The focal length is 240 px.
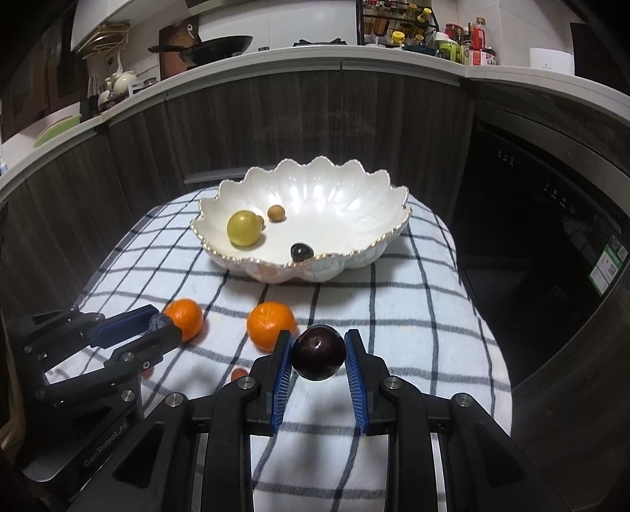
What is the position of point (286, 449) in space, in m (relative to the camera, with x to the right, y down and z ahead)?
(-0.024, 0.132, 0.144)

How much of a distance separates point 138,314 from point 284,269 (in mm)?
131

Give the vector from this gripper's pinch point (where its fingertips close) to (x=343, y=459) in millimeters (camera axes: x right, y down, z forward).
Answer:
(17, 99, 7)

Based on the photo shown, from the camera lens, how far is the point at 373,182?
35.4 centimetres

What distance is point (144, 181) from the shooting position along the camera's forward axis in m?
0.77

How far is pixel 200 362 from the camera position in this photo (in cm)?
20.1

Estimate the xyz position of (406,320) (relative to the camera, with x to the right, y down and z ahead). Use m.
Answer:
(0.087, 0.049, 0.225)

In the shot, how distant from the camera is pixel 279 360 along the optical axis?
89mm

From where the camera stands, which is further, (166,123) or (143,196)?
(143,196)

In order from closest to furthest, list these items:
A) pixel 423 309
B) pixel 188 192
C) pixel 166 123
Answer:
pixel 423 309 < pixel 166 123 < pixel 188 192

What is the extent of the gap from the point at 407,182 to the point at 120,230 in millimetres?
1199

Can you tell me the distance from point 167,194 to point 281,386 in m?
1.02

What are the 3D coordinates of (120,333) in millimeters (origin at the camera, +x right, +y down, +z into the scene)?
(-130, 41, 117)

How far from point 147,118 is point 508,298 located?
1246 mm

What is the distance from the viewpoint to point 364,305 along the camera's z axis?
0.25 meters

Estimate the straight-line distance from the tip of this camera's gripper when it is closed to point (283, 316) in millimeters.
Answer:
82

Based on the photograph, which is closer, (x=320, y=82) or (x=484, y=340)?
(x=484, y=340)

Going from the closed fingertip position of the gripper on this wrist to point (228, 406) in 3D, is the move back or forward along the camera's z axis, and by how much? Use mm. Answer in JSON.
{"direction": "back", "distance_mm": 68}

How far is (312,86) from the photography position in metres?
0.55

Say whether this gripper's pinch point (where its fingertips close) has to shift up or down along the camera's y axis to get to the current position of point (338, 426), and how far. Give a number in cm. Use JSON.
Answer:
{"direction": "down", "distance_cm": 8.1}

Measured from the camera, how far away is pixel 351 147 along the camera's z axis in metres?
0.67

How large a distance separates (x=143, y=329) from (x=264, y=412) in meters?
0.13

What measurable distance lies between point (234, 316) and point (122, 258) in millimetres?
276

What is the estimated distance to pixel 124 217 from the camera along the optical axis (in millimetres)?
835

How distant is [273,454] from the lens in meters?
0.14

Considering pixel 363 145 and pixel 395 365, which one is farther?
pixel 363 145

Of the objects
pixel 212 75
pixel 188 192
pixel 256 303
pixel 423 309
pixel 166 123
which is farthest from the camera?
pixel 188 192
